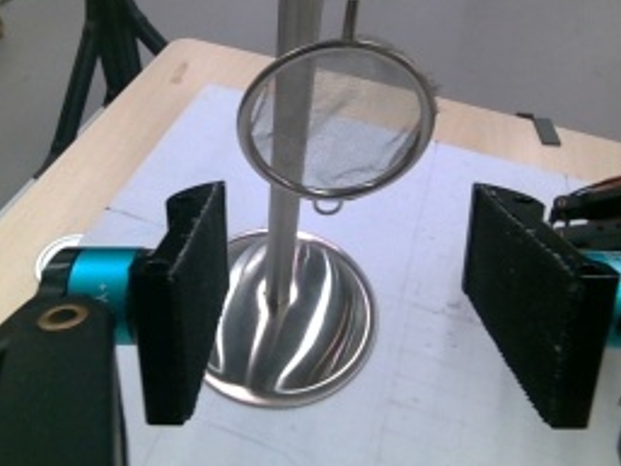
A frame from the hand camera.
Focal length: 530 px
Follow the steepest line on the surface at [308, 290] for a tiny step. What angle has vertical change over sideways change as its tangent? 5°
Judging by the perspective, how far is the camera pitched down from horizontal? 50°
